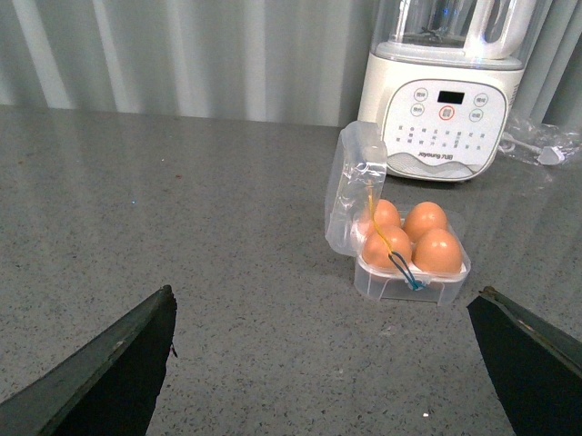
Query: Where does the box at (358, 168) sit, left or right, with respect to the gripper?
Result: right
Query: How far must the end effector move forward until its tips are level with the box? Report lengths in cm. Leave out the unit.
Result: 17.1
